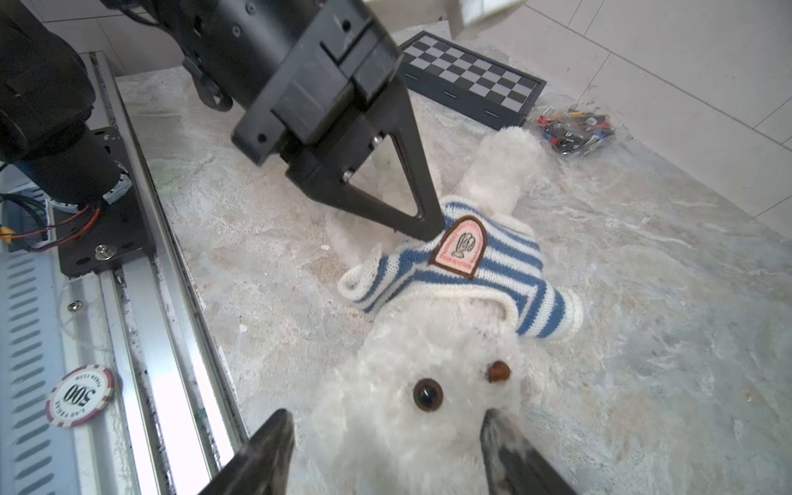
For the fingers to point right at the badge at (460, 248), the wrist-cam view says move up.
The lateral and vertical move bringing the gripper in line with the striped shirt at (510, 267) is nine centimetres to the right and zero centimetres up.
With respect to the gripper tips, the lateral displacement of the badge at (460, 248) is five centimetres to the right.
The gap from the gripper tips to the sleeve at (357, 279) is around ten centimetres.
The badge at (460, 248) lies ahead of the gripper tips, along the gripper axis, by ten centimetres.
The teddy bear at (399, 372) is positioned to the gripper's right.
